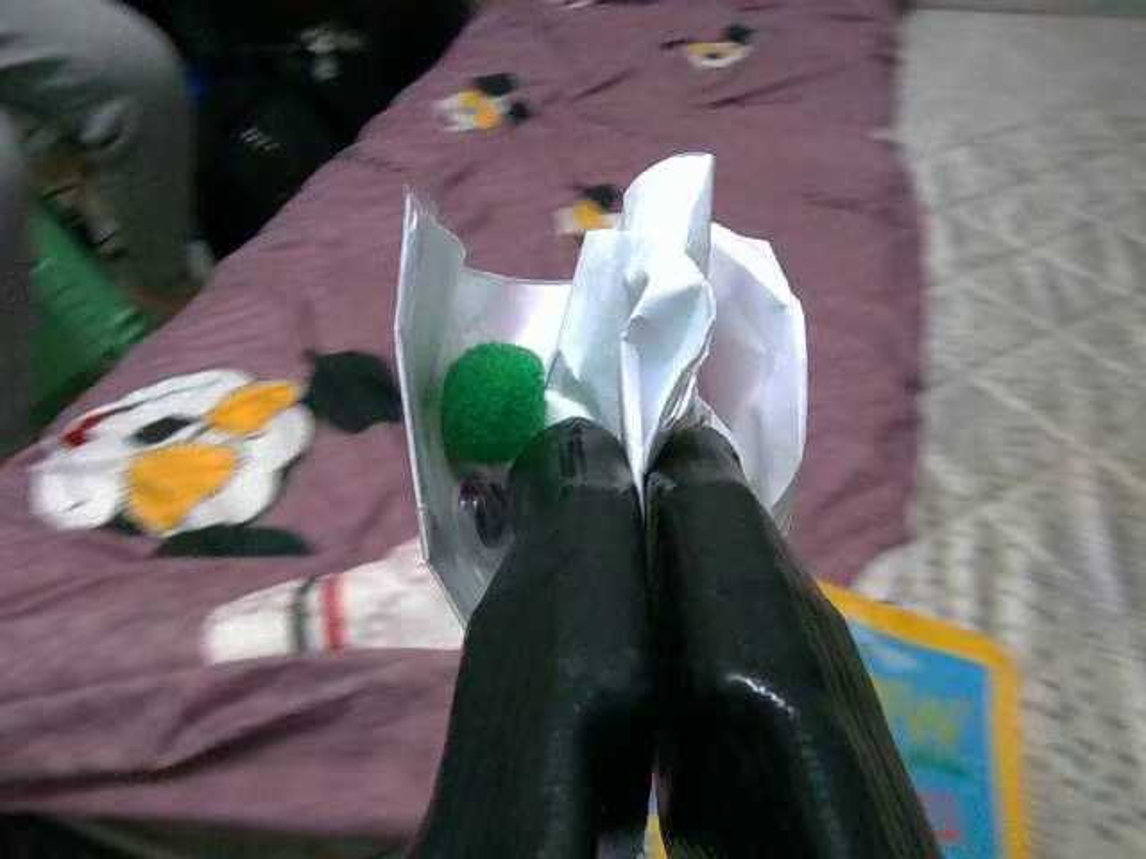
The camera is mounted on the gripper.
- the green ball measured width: 1.5 cm
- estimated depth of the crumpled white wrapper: 8.8 cm
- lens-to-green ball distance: 10.3 cm
